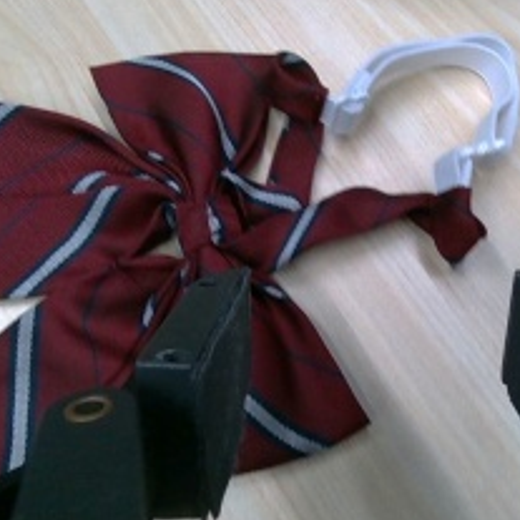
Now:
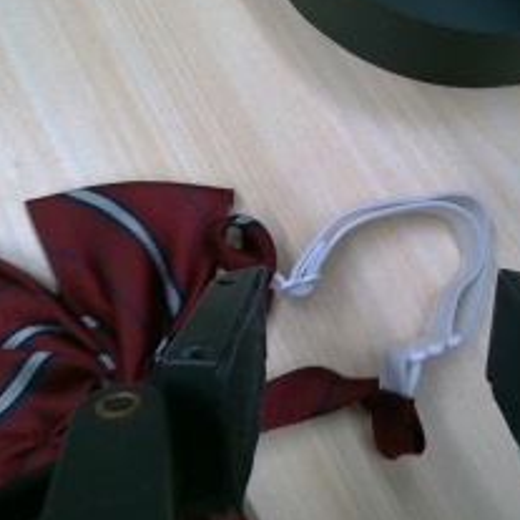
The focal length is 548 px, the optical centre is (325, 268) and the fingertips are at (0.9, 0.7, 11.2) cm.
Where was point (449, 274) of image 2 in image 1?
[482, 114]
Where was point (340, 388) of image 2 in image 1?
[388, 203]
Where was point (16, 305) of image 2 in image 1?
[84, 154]
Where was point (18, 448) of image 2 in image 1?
[90, 277]
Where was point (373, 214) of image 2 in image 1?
[406, 53]
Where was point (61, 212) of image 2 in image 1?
[125, 75]
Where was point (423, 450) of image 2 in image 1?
[480, 238]
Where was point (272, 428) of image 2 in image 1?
[328, 245]
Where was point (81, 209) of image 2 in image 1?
[144, 71]
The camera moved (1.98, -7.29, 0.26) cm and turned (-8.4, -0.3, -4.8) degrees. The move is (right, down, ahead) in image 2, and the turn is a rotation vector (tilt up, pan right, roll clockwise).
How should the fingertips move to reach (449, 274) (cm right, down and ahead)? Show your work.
Match in image 1: (482, 114)
Lens distortion: small
Corrected for the turn = (482, 114) rotated by (8.4, 0.3, 4.8) degrees = (510, 38)
Disparity in y = 38 - 274 = -236 px
Pixels from centre = 38 - 268 = -230 px
Depth = (focal length × move down - pixels from centre × move ahead) / disparity = (548 × (-7.29) - (-230) × 0.26) / (-236) = (-3994.92 - (-59.8)) / (-236) = -3935.12 / (-236) = 16.7 cm
Right of the camera = (x - centre x) × depth / focal length = (449 - 325) × 16.7 / 548 = 3.8 cm
Down from the camera = (y - centre y) × depth / focal length = (274 - 268) × 16.7 / 548 = 0.2 cm
From the fingertips = (right, down, depth) - fingertips = (3.8, 0.2, 16.7) - (0.9, 0.7, 11.2) = (2.9, -0.5, 5.5) cm
Is that point where the fingertips would close? no
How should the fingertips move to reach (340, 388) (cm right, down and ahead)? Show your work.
Match in image 1: (388, 203)
Lens distortion: small
Corrected for the turn = (388, 203) rotated by (8.4, 0.3, 4.8) degrees = (402, 125)
Disparity in y = 125 - 388 = -263 px
Pixels from centre = 125 - 268 = -143 px
Depth = (focal length × move down - pixels from centre × move ahead) / disparity = (548 × (-7.29) - (-143) × 0.26) / (-263) = (-3994.92 - (-37.18)) / (-263) = -3957.74 / (-263) = 15.0 cm
Right of the camera = (x - centre x) × depth / focal length = (340 - 325) × 15.0 / 548 = 0.4 cm
Down from the camera = (y - centre y) × depth / focal length = (388 - 268) × 15.0 / 548 = 3.3 cm
From the fingertips = (right, down, depth) - fingertips = (0.4, 3.3, 15.0) - (0.9, 0.7, 11.2) = (-0.5, 2.6, 3.8) cm
Is that point where the fingertips would close? no
